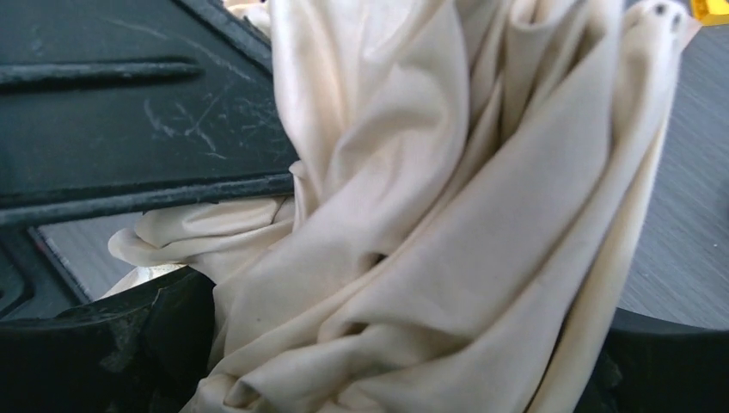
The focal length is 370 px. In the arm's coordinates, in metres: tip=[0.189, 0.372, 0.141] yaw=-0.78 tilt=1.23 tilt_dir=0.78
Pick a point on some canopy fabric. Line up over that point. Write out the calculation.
Canopy fabric: pixel (419, 281)
Where the gripper would land: (358, 249)
Gap right in the picture ≈ 0.007 m
Gap up in the picture ≈ -0.025 m
Picture right, in the arm's axes = (cos(yaw), sin(yaw)) = (cos(-0.78), sin(-0.78)) = (0.711, -0.703)
Picture up, in the arm's axes = (-sin(yaw), cos(yaw)) = (0.703, 0.711)
Move = gap right · picture right + gap up · picture up = 0.007 · (0.711, -0.703) + (-0.025) · (0.703, 0.711) = (-0.013, -0.023) m
New position = tip + move = (0.189, 0.372) + (-0.013, -0.023) = (0.176, 0.349) m
Length of the move = √((-0.013)² + (-0.023)²) = 0.026 m
Lined up before the move (within 0.02 m)? 0.026 ≥ 0.02, so no
